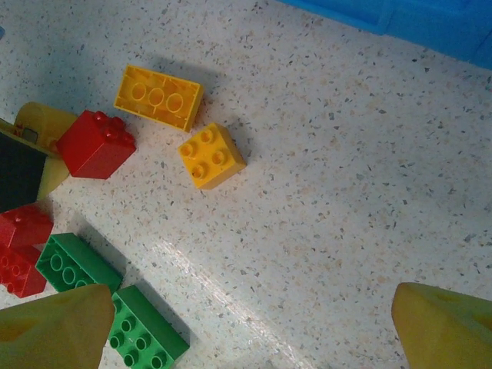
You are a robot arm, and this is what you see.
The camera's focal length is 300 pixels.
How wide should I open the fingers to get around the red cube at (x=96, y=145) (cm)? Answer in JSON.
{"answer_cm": 5.2}

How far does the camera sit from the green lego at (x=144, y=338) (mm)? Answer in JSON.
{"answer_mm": 197}

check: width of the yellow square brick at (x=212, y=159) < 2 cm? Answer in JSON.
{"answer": false}

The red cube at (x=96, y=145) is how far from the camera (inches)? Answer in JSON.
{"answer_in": 8.1}

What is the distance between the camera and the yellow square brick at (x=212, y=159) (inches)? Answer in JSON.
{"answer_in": 7.2}

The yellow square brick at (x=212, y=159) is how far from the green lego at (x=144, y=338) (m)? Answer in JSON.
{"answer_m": 0.127}

